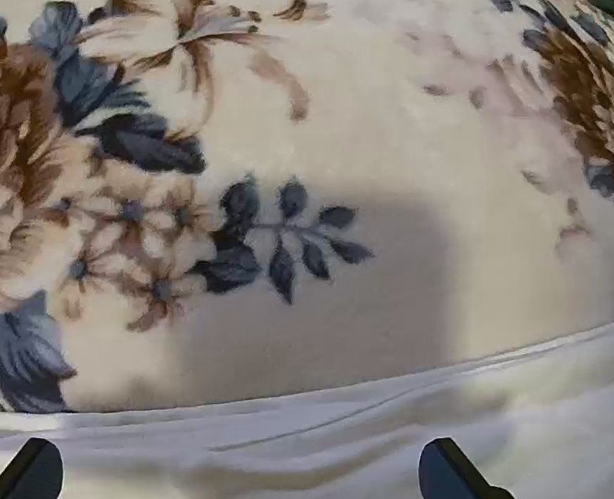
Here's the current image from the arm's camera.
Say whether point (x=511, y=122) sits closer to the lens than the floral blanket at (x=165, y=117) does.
nope
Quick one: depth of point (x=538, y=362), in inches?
8.9 inches
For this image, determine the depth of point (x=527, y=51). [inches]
12.4 inches
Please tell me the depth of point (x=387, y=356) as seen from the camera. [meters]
0.214 meters
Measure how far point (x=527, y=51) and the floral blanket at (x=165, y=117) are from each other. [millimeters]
306 millimeters
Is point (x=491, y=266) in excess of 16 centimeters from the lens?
yep
